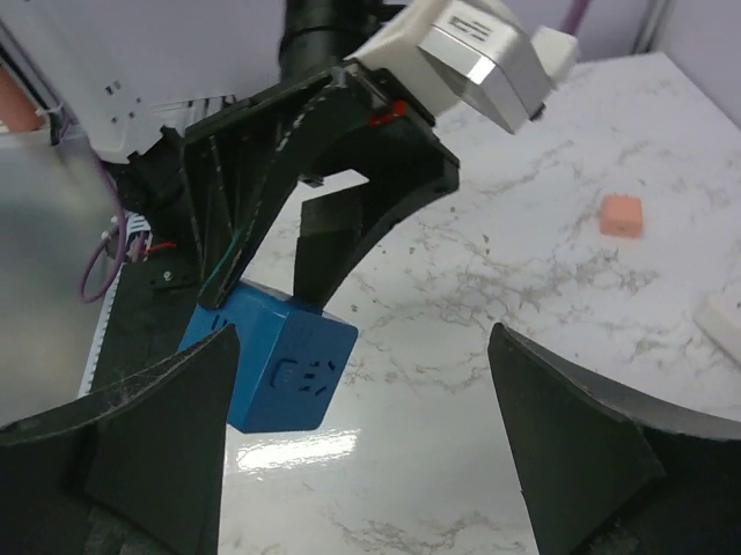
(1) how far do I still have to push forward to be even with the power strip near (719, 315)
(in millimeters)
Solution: 171 mm along the approach axis.
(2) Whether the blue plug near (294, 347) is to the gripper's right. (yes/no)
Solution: no
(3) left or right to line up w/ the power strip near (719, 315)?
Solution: Easy: right.
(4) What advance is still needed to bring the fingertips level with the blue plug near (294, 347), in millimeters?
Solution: Around 27 mm forward.
